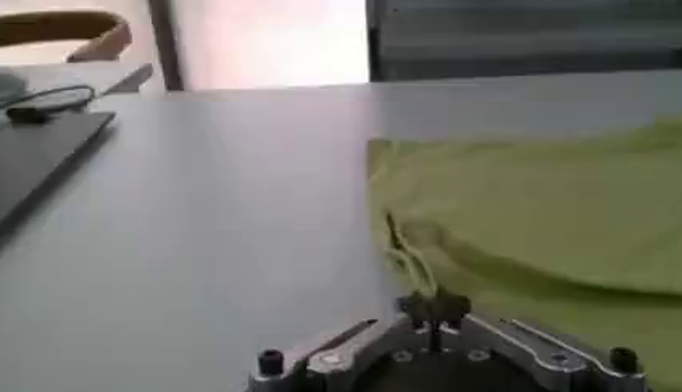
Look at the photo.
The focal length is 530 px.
<question>What depth would a depth sensor at the camera report for the spot at (355, 141)? [cm]</question>
<answer>51.0</answer>
<question>Which one is more distant from the lens: the spot at (484, 228) or the spot at (436, 162)?</question>
<answer>spot at (436, 162)</answer>
<question>The spot at (50, 34) and the spot at (631, 278): which is further from the camera?</question>
<answer>spot at (50, 34)</answer>
<question>Distance of the spot at (594, 262) from the lens? [cm]</question>
<answer>29.8</answer>
